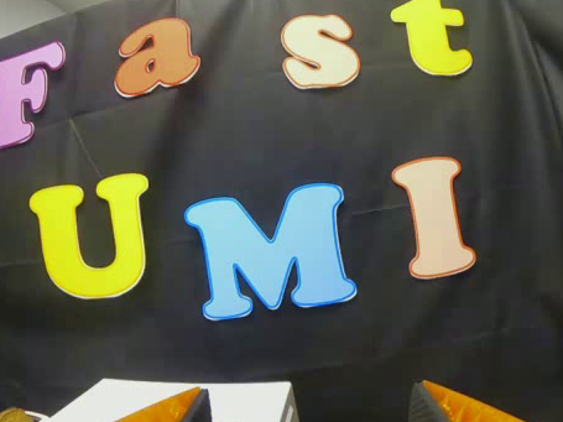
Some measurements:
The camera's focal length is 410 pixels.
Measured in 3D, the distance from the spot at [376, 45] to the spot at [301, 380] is 91.0 cm.
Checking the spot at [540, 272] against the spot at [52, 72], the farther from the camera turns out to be the spot at [52, 72].
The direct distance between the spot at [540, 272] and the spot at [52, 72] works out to 137.8 cm.
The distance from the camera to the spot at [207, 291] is 83.5 cm.
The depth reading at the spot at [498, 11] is 85.1 cm.
